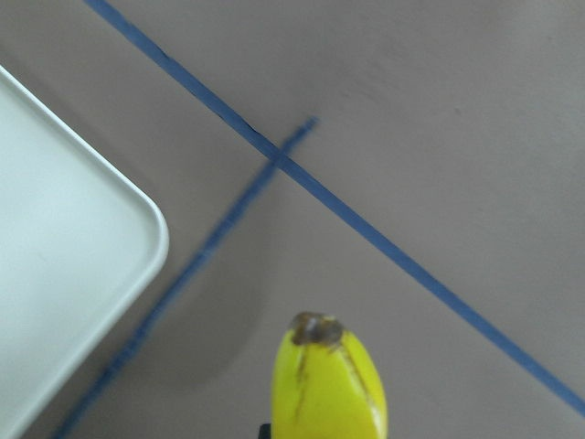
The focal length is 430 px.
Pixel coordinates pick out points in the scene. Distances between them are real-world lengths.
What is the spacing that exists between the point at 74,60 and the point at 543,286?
367mm

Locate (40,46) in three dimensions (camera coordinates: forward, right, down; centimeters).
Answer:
(28.2, -16.8, -11.7)

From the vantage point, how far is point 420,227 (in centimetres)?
30.4

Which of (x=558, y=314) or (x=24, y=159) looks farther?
(x=558, y=314)

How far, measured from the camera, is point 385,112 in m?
0.30

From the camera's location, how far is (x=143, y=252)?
28.1 centimetres

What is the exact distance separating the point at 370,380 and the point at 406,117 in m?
0.20

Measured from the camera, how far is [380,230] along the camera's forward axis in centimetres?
30.2

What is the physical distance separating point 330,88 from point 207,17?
0.10m

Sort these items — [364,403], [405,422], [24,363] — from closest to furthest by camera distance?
[364,403]
[24,363]
[405,422]

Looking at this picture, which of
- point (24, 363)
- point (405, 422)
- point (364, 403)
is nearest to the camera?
point (364, 403)

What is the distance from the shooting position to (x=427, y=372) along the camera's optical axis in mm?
303

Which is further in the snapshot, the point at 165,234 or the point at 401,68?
the point at 401,68

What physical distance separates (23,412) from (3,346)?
0.05 metres

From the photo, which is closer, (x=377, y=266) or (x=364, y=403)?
(x=364, y=403)

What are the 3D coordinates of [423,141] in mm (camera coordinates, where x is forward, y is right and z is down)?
(305, 94, -58)

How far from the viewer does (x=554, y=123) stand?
314mm

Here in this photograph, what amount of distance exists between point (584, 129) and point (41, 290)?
1.315 feet

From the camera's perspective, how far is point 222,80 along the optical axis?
0.29 meters

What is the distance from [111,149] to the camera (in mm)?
285

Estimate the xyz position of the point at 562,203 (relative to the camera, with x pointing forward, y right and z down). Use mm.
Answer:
(314, 200, -14)

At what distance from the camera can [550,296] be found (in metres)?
0.31

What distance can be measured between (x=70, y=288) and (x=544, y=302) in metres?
0.33
